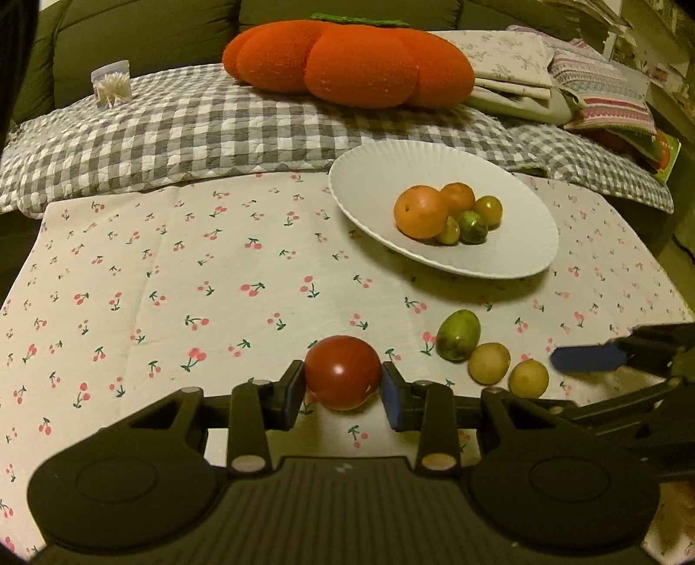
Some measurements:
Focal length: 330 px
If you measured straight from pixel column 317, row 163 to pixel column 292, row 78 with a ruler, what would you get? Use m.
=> Around 0.109 m, point to point.
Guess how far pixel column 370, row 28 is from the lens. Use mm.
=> 303 mm.
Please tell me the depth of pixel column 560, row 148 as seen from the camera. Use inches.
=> About 16.5 in.
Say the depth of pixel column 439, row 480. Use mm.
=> It's about 56 mm away.
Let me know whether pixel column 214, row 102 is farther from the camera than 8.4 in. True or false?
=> true
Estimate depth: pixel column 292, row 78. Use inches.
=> 11.9 in.
